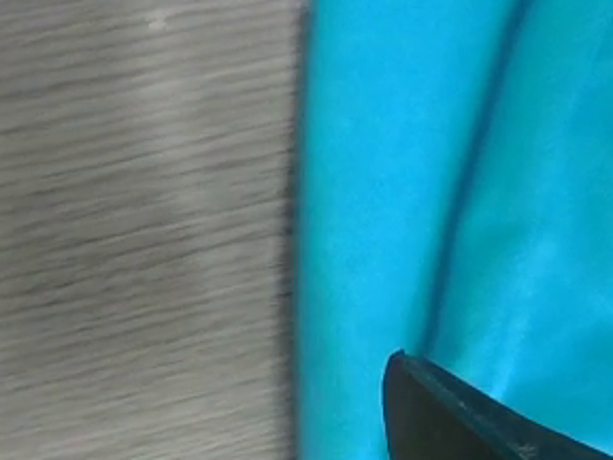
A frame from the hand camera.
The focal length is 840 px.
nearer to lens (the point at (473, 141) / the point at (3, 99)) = point at (3, 99)
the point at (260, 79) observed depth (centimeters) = 19.9
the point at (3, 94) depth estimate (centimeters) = 18.2
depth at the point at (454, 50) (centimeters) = 20.5
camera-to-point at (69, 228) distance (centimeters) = 19.2
